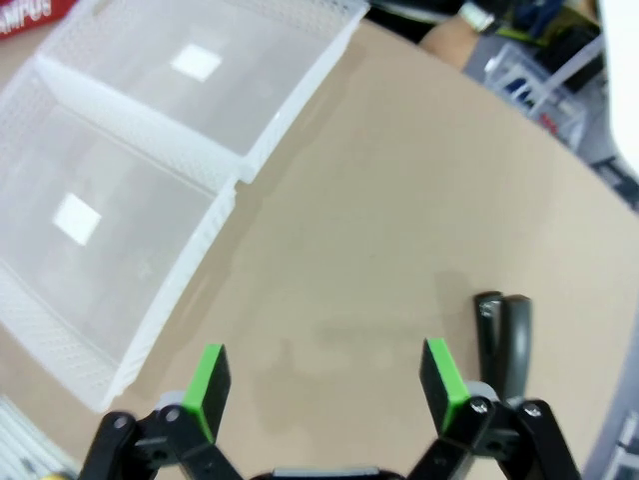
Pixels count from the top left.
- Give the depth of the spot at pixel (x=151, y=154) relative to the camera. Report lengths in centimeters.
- approx. 32.1 cm
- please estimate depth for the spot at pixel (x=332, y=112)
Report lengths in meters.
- approx. 0.354 m
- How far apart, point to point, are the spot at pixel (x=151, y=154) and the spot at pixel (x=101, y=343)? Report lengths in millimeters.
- approx. 187 mm
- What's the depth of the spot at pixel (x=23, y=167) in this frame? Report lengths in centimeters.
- approx. 30.5 cm
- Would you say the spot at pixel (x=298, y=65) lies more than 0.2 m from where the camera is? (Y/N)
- Y
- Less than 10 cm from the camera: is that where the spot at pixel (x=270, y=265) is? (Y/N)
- N
